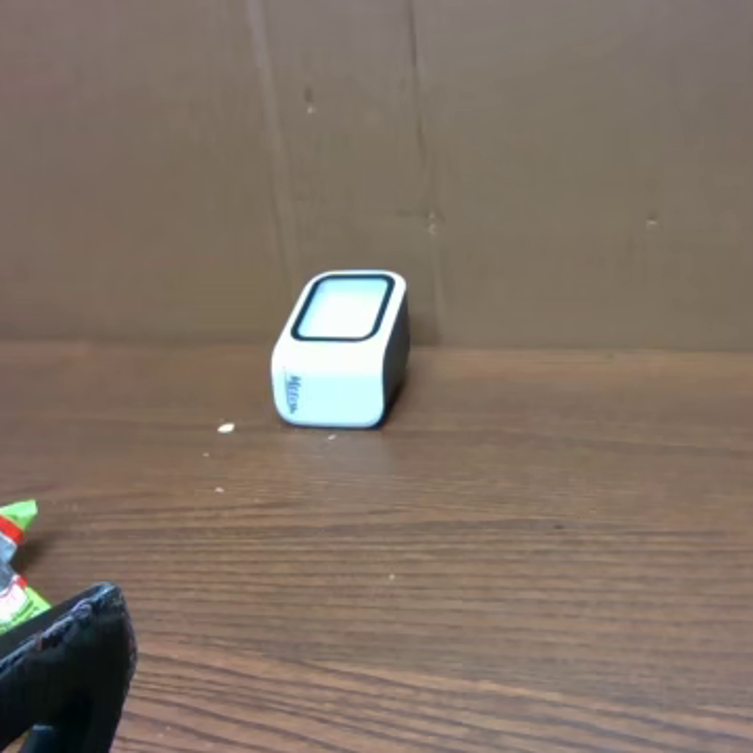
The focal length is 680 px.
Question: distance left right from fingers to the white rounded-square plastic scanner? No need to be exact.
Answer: 89 mm to the left.

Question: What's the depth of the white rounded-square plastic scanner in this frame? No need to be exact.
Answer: 519 mm.

